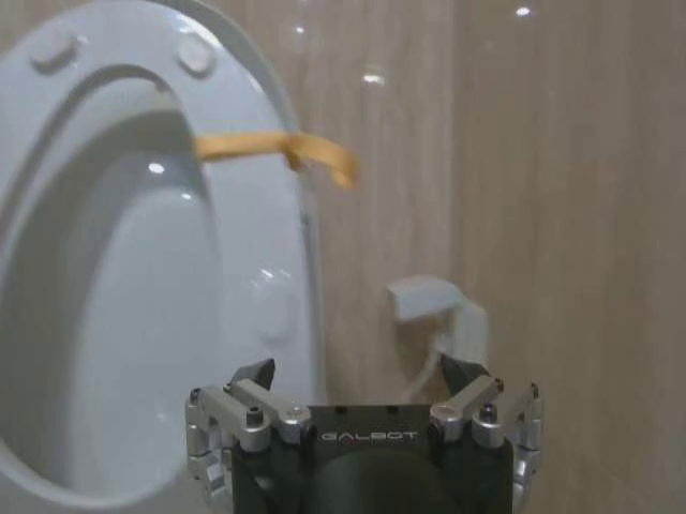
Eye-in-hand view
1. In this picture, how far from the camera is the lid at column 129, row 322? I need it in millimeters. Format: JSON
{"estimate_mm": 361}
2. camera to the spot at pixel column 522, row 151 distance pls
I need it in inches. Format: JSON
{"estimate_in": 17.6}
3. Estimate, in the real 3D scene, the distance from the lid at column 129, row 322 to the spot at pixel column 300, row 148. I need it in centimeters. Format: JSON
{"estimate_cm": 22.9}
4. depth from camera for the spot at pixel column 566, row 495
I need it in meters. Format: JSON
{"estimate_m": 0.376}
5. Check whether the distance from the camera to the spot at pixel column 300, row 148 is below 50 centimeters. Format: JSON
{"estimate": true}
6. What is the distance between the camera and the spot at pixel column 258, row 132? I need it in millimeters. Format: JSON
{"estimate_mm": 323}
